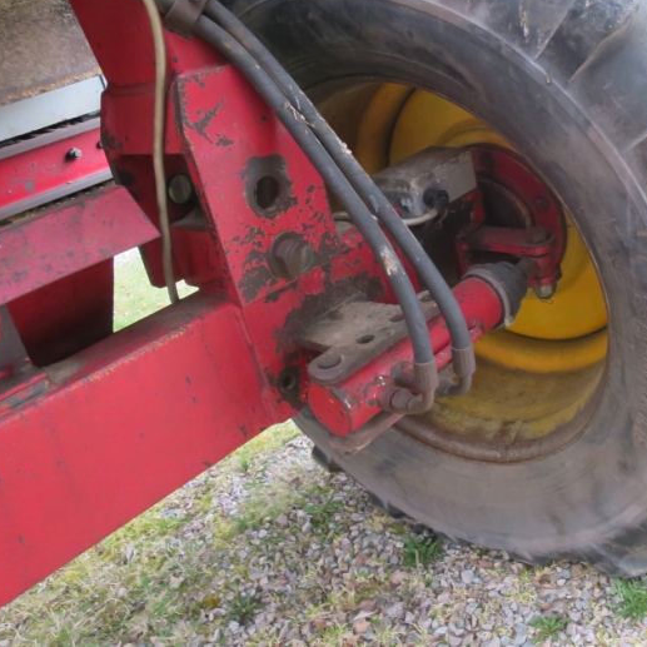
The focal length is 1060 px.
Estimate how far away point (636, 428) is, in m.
1.37
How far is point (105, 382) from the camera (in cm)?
120.2
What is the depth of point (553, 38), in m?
1.19
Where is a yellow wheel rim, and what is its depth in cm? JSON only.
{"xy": [538, 329], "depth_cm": 175.6}
